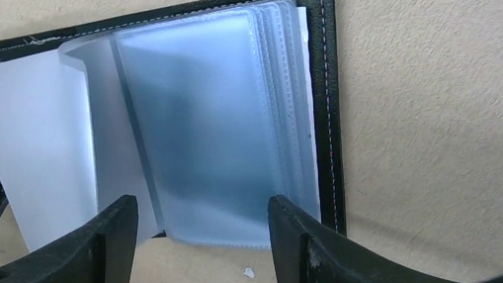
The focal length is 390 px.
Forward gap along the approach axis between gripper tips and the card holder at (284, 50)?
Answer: 0.032 metres.
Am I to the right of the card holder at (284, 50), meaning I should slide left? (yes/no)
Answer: No.
